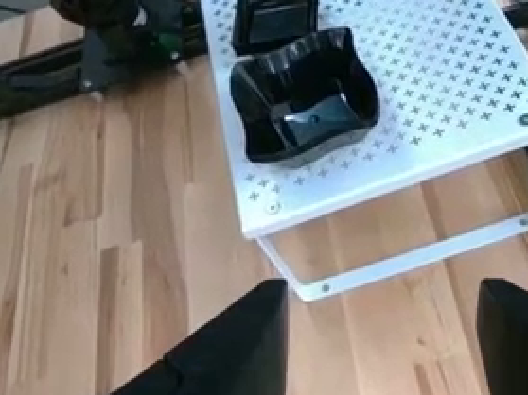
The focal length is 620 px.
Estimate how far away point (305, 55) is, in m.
0.421
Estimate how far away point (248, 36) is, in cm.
45.9
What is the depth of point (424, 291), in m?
0.492
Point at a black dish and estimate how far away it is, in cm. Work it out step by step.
Pixel: (303, 89)
Opposite edges: (242, 124), (369, 75)
Span in pixels = √((369 - 242)² + (124 - 75)²) = 136 px
Actual span ≈ 8.8 cm
Distance from the camera = focal length · actual span / span in pixels = 620 · 8.8 / 136 = 40.1 cm
